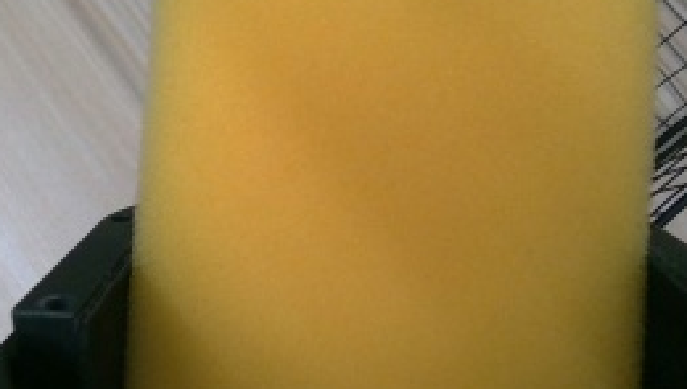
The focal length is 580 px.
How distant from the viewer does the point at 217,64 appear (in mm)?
69

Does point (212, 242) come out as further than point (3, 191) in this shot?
No

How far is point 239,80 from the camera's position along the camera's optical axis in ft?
0.227

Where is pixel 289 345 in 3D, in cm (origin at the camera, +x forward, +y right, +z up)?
(7.1, -0.7, -1.9)

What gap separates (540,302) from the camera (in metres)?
0.073

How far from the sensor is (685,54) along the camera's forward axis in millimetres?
253

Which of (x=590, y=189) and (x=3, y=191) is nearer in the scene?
(x=590, y=189)

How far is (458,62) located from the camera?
0.231ft

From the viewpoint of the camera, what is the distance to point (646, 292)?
0.078 m

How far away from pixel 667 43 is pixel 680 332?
22.1cm

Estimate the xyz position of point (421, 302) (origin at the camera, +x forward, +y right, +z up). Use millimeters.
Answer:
(72, 10, -13)

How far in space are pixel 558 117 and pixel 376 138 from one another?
0.074 ft

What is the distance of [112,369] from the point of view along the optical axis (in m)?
0.070

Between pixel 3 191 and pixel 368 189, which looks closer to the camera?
pixel 368 189

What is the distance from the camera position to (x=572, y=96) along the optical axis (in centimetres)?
7.2

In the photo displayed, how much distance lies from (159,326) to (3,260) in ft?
0.576

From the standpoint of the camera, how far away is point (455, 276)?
2.84 inches

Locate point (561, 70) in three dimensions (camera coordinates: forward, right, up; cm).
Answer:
(7.1, 2.7, 1.5)

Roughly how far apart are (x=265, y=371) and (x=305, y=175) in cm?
2.5
